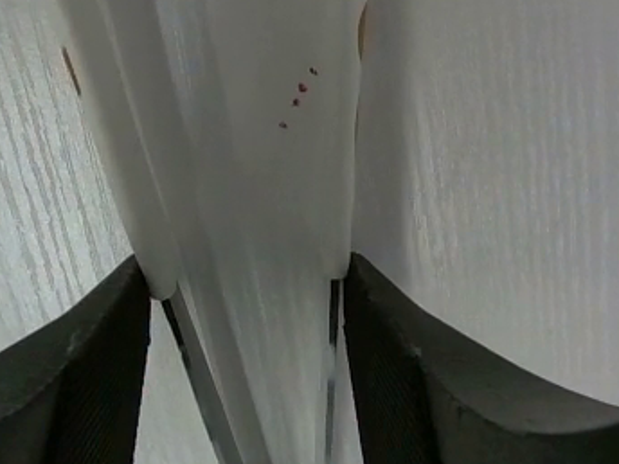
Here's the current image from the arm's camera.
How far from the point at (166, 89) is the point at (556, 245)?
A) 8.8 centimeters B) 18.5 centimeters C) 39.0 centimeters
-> A) 8.8 centimeters
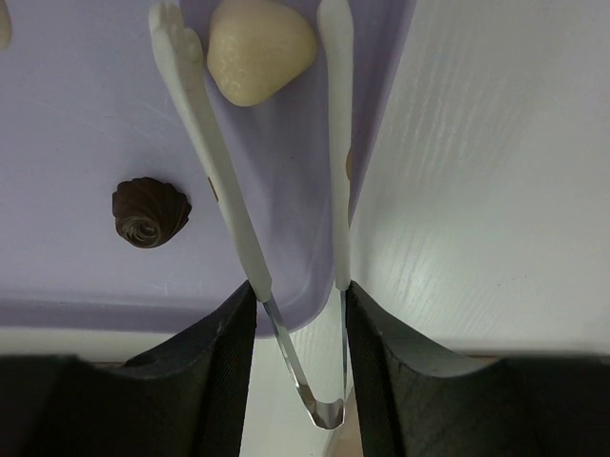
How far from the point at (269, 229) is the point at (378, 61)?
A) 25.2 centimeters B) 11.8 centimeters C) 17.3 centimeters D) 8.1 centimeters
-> D) 8.1 centimeters
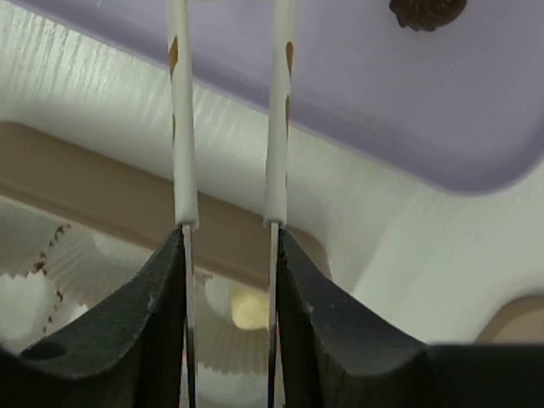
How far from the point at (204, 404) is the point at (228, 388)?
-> 1.6 centimeters
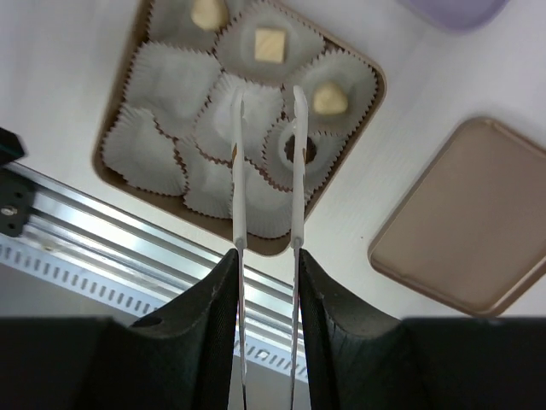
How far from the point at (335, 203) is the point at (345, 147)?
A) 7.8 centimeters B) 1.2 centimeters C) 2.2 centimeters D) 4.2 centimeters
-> A) 7.8 centimeters
